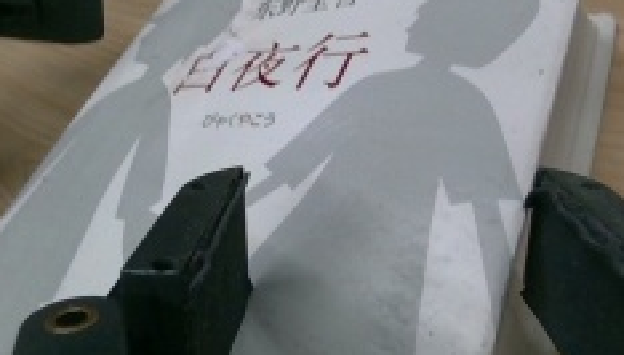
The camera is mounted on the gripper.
depth diff the cover at [377, 121] - the spot at [166, 252]: 41 mm
measured depth of the spot at [500, 86]: 102 mm
the spot at [222, 318] camera depth: 82 mm
the spot at [430, 158] camera range: 98 mm
